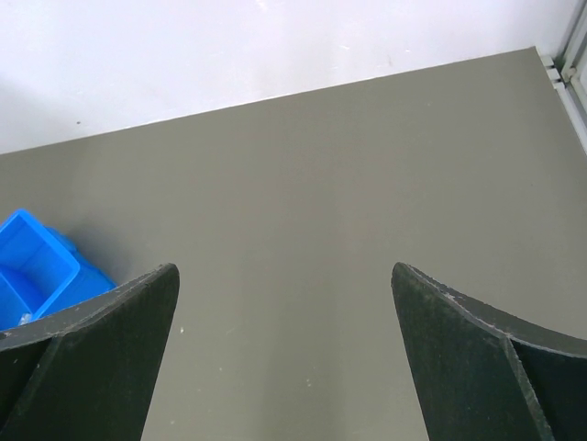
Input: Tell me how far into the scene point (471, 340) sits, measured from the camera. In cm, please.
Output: 8.5
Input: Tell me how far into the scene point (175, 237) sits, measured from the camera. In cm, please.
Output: 54.7
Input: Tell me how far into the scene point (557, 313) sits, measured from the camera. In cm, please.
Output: 36.2
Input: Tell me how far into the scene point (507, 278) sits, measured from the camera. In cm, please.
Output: 39.1
